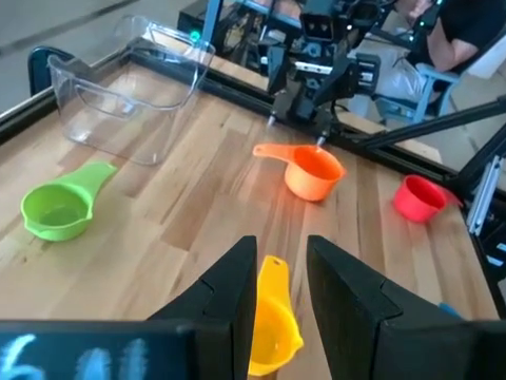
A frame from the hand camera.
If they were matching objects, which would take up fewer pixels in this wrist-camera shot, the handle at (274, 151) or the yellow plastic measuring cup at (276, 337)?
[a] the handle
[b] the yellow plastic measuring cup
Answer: a
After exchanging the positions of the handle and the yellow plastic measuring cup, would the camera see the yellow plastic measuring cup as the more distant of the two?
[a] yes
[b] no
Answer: a
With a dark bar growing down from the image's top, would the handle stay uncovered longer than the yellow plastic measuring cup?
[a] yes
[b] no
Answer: b
